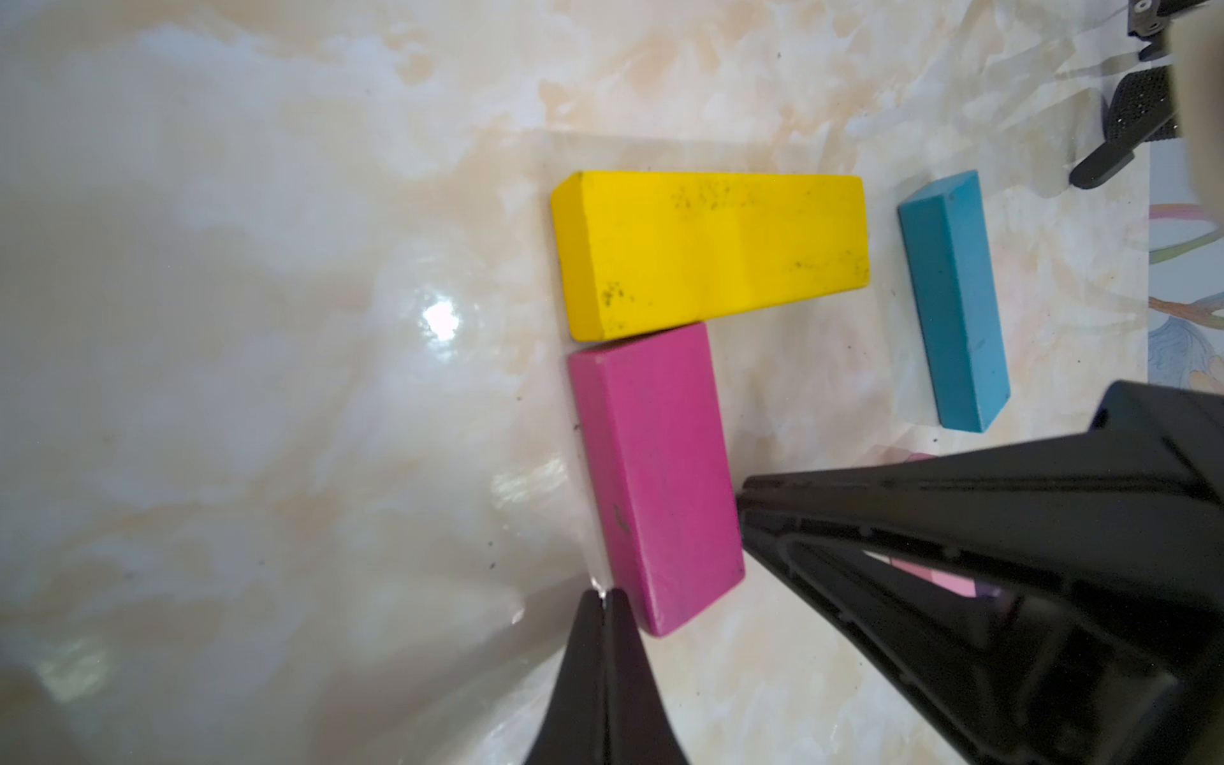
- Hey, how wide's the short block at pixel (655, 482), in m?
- About 0.031 meters, judging by the image.
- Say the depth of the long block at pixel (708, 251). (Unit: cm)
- 9.2 centimeters from the camera.
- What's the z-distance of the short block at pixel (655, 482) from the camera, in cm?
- Its depth is about 8.8 centimeters.
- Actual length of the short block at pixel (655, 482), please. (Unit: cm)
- Around 5.9 centimeters long.
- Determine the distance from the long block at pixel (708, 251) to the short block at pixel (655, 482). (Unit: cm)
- Somewhere around 4.7 centimeters.
